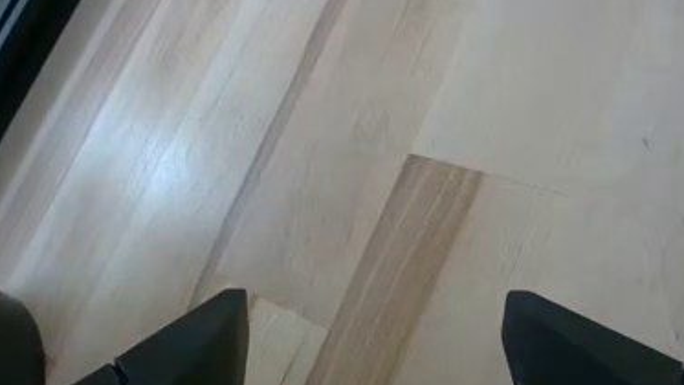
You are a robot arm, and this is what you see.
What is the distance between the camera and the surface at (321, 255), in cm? 16.4 cm.
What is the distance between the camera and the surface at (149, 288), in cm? 18.6 cm.
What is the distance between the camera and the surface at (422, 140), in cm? 16.4 cm.
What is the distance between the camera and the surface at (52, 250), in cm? 21.2 cm.
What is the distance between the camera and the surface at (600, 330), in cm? 8.8 cm.
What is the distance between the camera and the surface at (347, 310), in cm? 15.4 cm.
